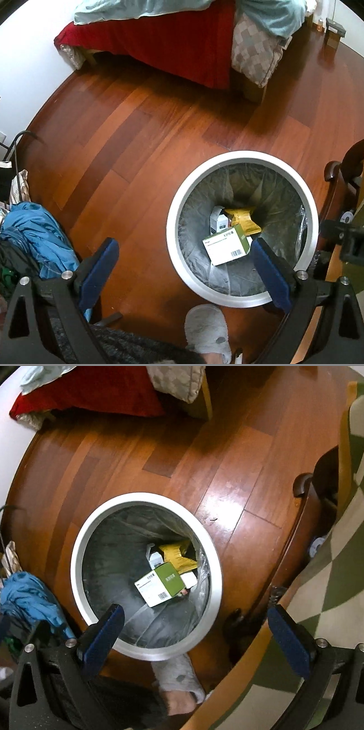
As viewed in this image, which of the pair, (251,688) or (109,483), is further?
(109,483)

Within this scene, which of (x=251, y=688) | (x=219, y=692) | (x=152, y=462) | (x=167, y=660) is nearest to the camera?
(x=251, y=688)

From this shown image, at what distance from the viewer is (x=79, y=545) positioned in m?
0.249

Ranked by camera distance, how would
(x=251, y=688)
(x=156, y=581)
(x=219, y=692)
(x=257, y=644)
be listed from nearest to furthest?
(x=251, y=688) < (x=219, y=692) < (x=257, y=644) < (x=156, y=581)

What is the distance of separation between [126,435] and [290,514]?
2.223 ft

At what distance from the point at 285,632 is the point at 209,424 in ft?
2.104

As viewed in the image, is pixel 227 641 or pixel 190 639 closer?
pixel 190 639

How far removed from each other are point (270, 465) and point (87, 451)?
30.64 inches

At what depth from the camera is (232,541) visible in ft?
1.507

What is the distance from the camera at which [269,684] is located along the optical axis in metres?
0.107

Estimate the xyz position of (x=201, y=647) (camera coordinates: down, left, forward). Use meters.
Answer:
(0.305, -0.054, 0.466)

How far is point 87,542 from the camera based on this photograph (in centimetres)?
26.1

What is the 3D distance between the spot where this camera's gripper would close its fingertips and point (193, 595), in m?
0.274

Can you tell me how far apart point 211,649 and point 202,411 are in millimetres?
783

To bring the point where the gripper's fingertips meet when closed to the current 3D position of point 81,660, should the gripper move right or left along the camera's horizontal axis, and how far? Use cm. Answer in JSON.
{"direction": "left", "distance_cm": 5.9}

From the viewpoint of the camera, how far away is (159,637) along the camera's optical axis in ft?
0.872

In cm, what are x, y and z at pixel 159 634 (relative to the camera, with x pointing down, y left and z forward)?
(15.1, 4.0, 27.5)

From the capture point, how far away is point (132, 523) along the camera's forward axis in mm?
304

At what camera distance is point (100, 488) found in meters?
0.591

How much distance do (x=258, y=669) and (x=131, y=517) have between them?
0.287 meters

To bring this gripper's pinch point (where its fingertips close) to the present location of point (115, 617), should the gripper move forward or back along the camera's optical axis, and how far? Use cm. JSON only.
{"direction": "back", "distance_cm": 3.1}

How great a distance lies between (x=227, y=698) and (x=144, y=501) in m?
0.268

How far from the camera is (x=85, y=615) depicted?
246 millimetres

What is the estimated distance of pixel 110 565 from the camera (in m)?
0.336

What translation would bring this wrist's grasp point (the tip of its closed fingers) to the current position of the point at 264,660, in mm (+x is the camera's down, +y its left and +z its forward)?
(82, -78, 19)

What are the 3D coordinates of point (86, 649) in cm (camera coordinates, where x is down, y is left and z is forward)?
(4.7, 4.6, 6.2)

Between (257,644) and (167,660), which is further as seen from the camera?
(167,660)
